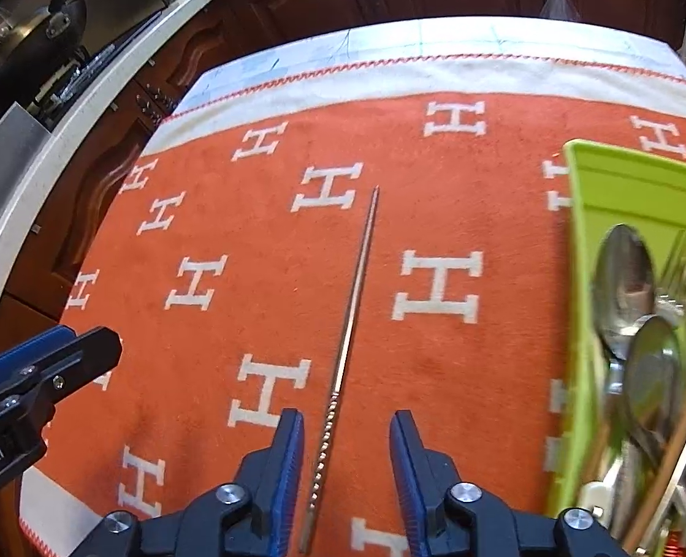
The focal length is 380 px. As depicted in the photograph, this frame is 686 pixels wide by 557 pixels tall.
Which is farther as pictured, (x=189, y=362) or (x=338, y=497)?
(x=189, y=362)

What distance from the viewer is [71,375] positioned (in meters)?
0.114

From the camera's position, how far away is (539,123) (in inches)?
9.56

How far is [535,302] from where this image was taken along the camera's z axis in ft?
0.596

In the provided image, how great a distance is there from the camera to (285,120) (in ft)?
1.105

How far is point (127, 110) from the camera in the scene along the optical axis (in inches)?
20.15

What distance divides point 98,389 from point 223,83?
0.418 metres

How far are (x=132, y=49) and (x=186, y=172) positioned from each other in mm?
378

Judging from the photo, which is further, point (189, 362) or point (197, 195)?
point (197, 195)

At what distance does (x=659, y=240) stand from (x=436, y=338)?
0.158 meters

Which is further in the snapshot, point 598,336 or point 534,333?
point 534,333

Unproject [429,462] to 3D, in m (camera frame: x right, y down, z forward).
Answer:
(0.024, 0.049, 0.091)

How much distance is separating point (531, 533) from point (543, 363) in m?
0.120

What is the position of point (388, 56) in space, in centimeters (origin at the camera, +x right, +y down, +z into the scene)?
(4.7, -24.4, 35.5)

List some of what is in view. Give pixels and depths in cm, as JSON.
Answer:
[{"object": "single metal chopstick", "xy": [354, 309], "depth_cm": 21.4}, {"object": "green plastic tray", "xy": [636, 174], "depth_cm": 16.2}]

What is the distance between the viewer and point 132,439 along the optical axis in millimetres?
219

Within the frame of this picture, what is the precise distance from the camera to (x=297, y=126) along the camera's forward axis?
0.324 meters

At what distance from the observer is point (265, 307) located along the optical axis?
0.235 meters
